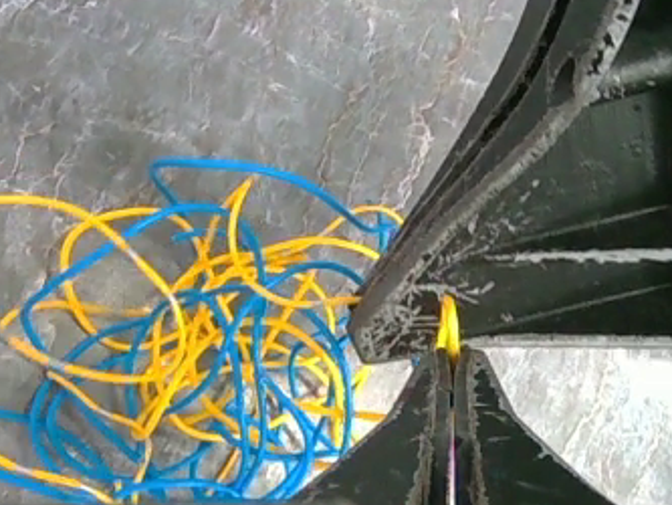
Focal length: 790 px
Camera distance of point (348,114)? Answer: about 27.4 centimeters
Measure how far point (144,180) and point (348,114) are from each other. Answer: about 7.2 centimeters
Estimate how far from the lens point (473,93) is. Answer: about 29.8 centimeters
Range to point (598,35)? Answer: about 12.2 centimeters
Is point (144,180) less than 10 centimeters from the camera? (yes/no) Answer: no
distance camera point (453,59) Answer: about 29.7 centimeters
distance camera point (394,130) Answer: about 28.1 centimeters
